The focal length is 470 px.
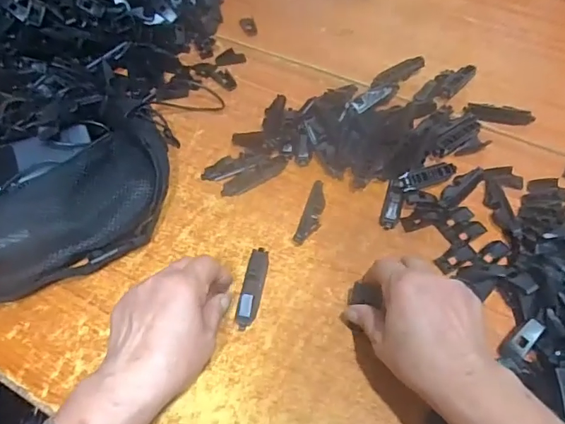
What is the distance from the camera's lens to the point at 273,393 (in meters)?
0.39

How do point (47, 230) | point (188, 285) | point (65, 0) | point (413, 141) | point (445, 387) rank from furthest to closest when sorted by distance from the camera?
point (65, 0) > point (413, 141) > point (47, 230) > point (188, 285) > point (445, 387)

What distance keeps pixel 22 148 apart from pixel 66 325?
0.616 ft

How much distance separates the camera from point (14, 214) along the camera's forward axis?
43.8 centimetres

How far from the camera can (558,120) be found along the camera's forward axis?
58.4 centimetres

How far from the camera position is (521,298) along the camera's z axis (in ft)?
1.39

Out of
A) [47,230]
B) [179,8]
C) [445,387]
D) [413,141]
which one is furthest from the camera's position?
[179,8]

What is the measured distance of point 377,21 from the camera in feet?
2.38

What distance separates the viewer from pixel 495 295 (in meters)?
0.44

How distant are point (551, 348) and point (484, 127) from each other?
10.85 inches

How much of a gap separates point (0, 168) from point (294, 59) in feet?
1.32

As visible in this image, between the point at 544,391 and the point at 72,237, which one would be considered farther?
the point at 72,237

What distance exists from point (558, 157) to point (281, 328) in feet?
1.27

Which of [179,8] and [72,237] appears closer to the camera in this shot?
[72,237]

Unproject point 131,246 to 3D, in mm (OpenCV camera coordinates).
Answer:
(-149, 34, 465)

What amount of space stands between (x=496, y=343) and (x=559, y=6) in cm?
61.6

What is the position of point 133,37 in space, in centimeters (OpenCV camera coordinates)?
(-20.1, -23.6, 64.0)

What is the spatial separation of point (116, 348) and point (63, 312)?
0.13 meters

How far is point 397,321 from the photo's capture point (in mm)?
346

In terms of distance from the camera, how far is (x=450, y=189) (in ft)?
1.68

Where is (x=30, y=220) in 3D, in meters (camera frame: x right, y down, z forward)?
(-0.233, 0.008, 0.438)

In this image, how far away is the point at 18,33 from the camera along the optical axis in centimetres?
60.6

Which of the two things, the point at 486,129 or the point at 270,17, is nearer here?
the point at 486,129
